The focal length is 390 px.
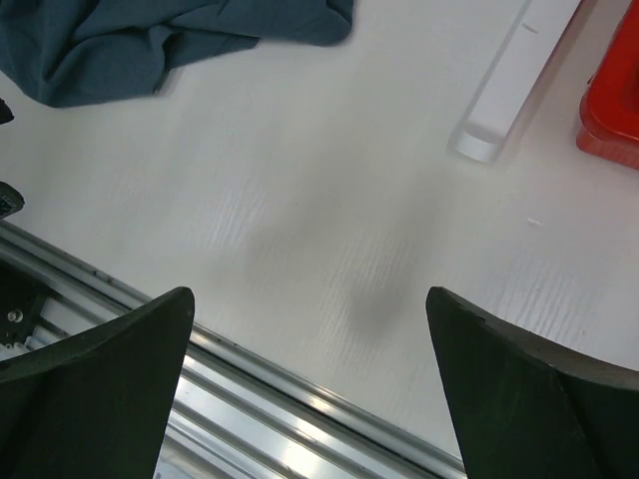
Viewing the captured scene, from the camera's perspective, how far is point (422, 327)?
0.29 m

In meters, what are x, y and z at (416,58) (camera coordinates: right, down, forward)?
(0.077, -0.146, 0.308)

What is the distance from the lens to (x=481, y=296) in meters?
0.28

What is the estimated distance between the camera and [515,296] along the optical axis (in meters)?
0.27

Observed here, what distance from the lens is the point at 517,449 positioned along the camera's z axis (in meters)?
0.09

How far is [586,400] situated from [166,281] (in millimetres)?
342

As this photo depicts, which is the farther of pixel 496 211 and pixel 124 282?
pixel 124 282

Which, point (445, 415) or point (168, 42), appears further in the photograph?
point (168, 42)

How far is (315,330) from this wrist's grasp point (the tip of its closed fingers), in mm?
169

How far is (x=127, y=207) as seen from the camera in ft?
1.22

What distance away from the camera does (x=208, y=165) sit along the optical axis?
0.35m

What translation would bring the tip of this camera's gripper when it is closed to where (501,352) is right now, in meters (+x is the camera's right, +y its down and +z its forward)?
(0.047, 0.006, -0.057)

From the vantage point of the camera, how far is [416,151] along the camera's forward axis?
0.30 metres

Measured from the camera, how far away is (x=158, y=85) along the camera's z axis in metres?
0.37

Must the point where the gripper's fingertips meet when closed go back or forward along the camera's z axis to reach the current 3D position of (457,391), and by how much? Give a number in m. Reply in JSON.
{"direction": "back", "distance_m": 0.029}

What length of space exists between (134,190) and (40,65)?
15.1 cm

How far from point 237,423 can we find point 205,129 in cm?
25.8

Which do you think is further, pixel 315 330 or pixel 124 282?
pixel 124 282

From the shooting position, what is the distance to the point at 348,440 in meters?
0.30

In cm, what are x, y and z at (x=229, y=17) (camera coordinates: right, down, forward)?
(-7.7, -19.3, 33.1)

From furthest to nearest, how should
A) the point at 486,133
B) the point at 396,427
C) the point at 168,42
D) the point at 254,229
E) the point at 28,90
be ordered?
the point at 28,90, the point at 168,42, the point at 254,229, the point at 396,427, the point at 486,133

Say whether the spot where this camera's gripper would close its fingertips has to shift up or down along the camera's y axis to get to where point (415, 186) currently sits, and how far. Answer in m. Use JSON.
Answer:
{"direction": "up", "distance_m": 0.064}

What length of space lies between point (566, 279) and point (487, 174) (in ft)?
0.30

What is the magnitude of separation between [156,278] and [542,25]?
1.198ft

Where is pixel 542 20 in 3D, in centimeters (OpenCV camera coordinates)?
(15.4, -15.4, 26.7)

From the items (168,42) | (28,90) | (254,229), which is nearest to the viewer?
(254,229)
